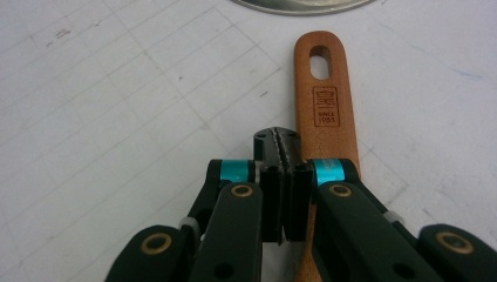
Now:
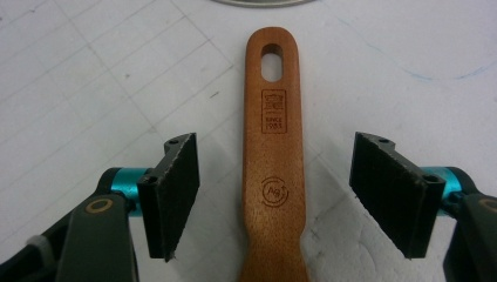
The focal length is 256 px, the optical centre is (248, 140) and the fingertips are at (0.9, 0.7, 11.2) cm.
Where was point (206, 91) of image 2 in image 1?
[256, 90]
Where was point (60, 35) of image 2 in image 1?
[119, 44]
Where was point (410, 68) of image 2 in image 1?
[458, 67]
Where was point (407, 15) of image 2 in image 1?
[449, 19]
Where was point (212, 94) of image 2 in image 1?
[262, 93]
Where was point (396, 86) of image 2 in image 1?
[445, 84]
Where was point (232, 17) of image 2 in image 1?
[278, 24]
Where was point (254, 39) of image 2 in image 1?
[302, 41]
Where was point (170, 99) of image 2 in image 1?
[221, 98]
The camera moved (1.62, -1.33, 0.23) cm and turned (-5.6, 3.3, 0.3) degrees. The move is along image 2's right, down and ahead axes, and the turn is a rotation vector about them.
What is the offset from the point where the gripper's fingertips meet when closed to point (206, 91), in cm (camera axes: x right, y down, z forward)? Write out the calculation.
In image 1: (256, 90)
Lens distortion: small
Corrected for the turn = (256, 90) rotated by (5.6, -3.3, -0.3) degrees = (241, 63)
Disparity in x = 241 - 206 = 35 px
Pixels from centre = 241 - 248 = -7 px
Depth = (focal length · move right - pixels from centre · move ahead) / disparity = (256 · 1.62 - (-7) · 0.23) / 35 = (414.72 - (-1.61)) / 35 = 416.33 / 35 = 11.9 cm
Right of the camera = (x - centre x) · depth / focal length = (206 - 248) · 11.9 / 256 = -2.0 cm
Down from the camera = (y - centre y) · depth / focal length = (91 - 140) · 11.9 / 256 = -2.3 cm
Offset = (right, down, depth) - fingertips = (-2.0, -2.3, 11.9) - (0.9, 0.7, 11.2) = (-2.9, -3.0, 0.7) cm
Would the fingertips close on that exact spot? no
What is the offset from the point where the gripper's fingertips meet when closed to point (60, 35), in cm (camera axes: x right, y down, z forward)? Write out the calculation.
In image 1: (119, 44)
Lens distortion: small
Corrected for the turn = (119, 44) rotated by (5.6, -3.3, -0.3) degrees = (93, 11)
Disparity in x = 93 - 60 = 33 px
Pixels from centre = 93 - 248 = -155 px
Depth = (focal length · move right - pixels from centre · move ahead) / disparity = (256 · 1.62 - (-155) · 0.23) / 33 = (414.72 - (-35.65)) / 33 = 450.37 / 33 = 13.6 cm
Right of the camera ≈ -10.1 cm
Down from the camera ≈ -5.7 cm
Offset = (right, down, depth) - fingertips = (-10.1, -5.7, 13.6) - (0.9, 0.7, 11.2) = (-11.0, -6.4, 2.4) cm
Would the fingertips close on that exact spot? no
